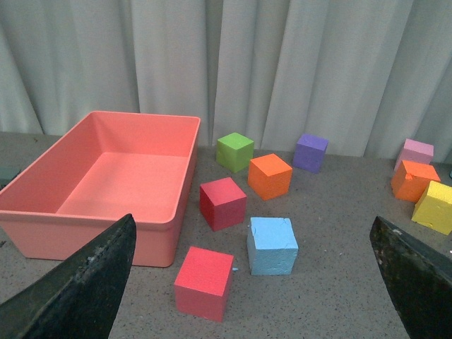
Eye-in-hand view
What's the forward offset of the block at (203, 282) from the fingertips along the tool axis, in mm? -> Still 145 mm.
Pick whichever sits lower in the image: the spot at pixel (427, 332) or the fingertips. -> The spot at pixel (427, 332) is lower in the image.
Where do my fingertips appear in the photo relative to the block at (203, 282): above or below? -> In the photo, the fingertips are above the block at (203, 282).
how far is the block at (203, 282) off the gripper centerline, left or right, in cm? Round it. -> It's 4 cm to the left.
